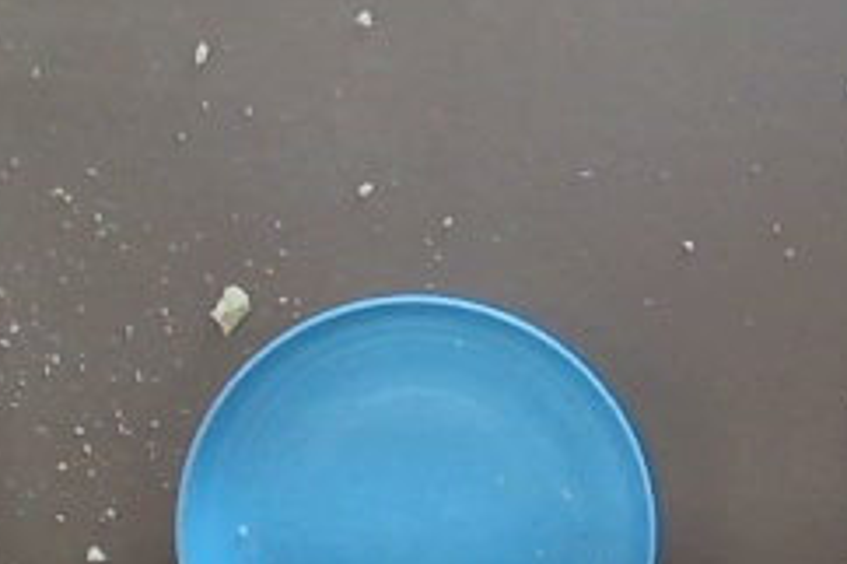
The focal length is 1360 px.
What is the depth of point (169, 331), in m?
0.574
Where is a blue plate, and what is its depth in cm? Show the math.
Position in the image: (414, 513)
Endpoints: (180, 530), (656, 530)
Size in the image = 656 − 180 = 476 px
Actual size ≈ 19.8 cm
Depth = focal length × actual size ÷ size in the image = 1360 × 19.8 ÷ 476 = 56.6 cm
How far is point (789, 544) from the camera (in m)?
0.586
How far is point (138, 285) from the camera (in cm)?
57.1
